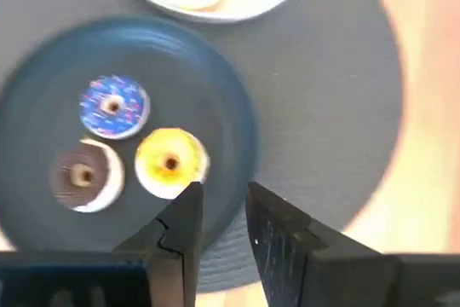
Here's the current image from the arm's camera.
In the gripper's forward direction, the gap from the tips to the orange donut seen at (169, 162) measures 80 millimetres.
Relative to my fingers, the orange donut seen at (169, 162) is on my left.
